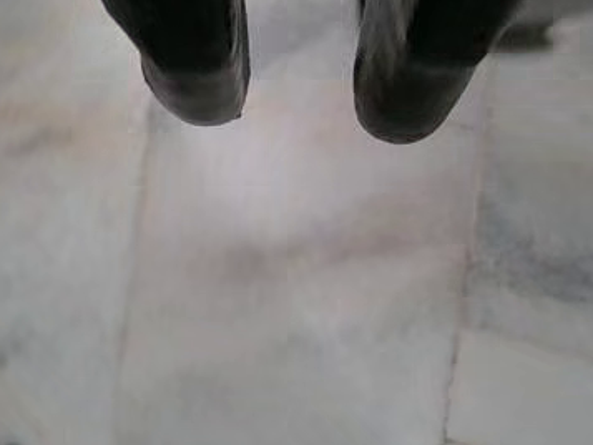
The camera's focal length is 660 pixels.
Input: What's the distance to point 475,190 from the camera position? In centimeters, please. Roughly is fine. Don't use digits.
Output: fifty-seven centimetres
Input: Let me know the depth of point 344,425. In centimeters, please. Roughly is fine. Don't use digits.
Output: sixty centimetres
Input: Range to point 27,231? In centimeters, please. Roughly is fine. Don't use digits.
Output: fifty-eight centimetres
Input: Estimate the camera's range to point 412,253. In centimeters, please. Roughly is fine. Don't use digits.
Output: fifty-eight centimetres
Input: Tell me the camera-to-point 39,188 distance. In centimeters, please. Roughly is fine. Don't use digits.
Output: fifty-seven centimetres
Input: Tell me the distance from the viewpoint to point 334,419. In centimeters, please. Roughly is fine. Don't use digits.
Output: sixty centimetres
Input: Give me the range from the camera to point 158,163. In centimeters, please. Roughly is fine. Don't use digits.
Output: fifty-seven centimetres
